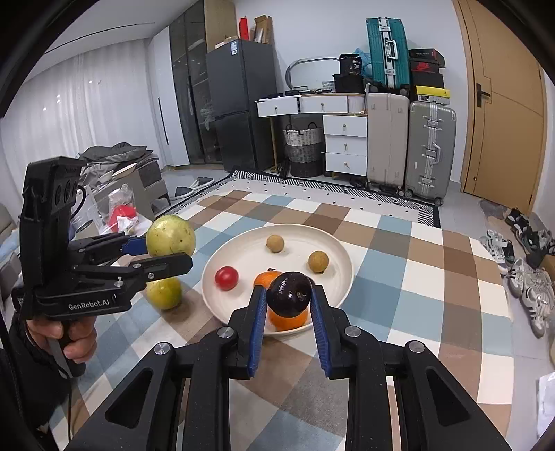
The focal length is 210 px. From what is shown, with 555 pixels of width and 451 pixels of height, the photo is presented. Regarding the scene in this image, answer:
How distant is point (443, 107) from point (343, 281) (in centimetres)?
158.7

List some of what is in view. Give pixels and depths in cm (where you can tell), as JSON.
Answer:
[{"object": "orange", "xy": [288, 317]}, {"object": "small dark plum", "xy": [290, 294], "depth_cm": 11.6}, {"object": "dark fridge", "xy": [239, 104], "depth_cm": 185.3}]

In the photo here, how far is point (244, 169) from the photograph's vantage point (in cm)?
232.8

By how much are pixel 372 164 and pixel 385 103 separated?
53.3 cm

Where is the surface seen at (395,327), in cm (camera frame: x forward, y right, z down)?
(22.5, 13.6, 10.9)

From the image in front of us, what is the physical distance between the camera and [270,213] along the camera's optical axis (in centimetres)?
48.3

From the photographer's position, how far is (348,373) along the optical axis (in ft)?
0.21

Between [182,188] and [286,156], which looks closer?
[182,188]

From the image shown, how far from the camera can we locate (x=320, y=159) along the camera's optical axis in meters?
1.98

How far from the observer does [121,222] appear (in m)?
0.67

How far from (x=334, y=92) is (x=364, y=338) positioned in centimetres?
200.8

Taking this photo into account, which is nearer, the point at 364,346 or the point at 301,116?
the point at 364,346

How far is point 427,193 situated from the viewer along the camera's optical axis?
4.599 feet

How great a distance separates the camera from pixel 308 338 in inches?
9.12

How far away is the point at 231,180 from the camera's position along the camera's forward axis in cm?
224.2

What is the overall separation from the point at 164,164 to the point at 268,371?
164.08 inches

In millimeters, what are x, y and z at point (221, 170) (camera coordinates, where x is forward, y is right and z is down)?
(2561, -853, -894)

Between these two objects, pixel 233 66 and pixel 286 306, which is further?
pixel 233 66
